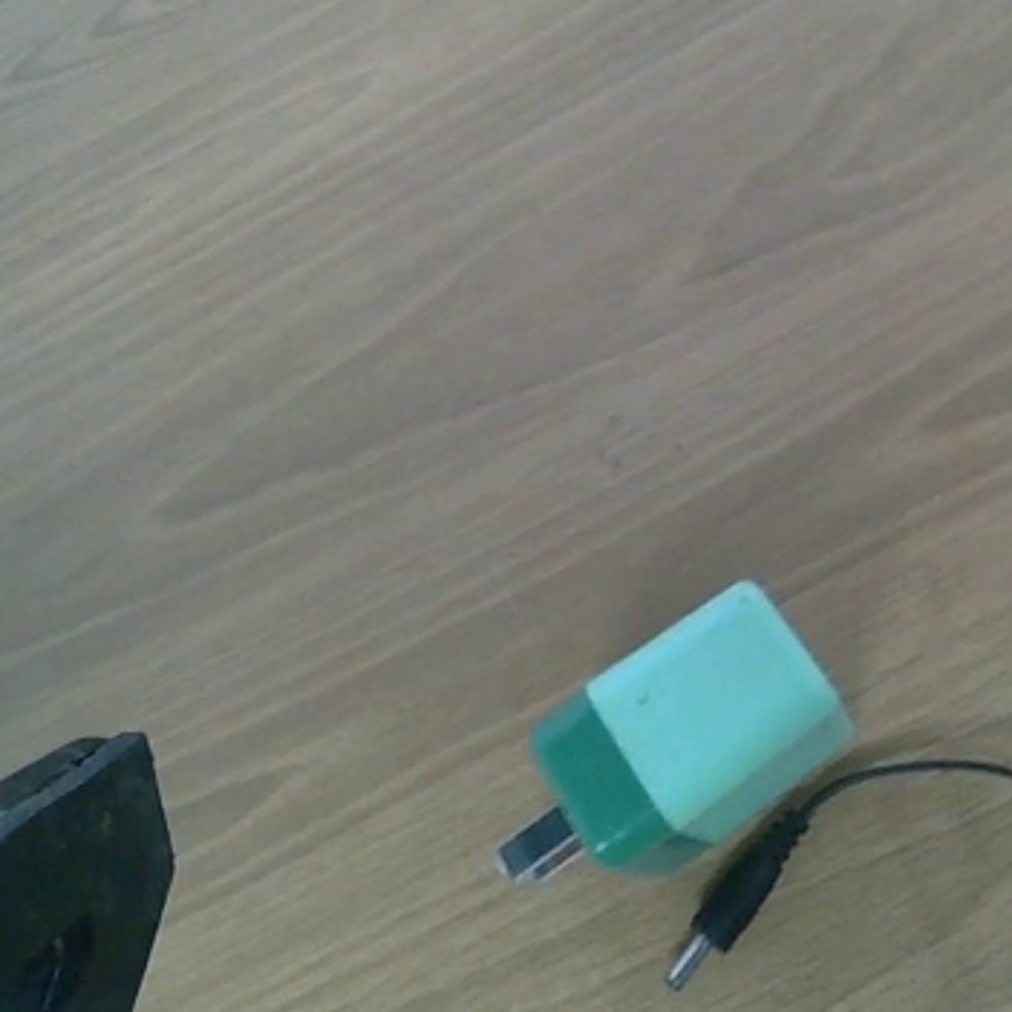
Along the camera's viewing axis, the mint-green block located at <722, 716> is 170 mm out.
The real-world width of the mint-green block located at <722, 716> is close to 44 mm.
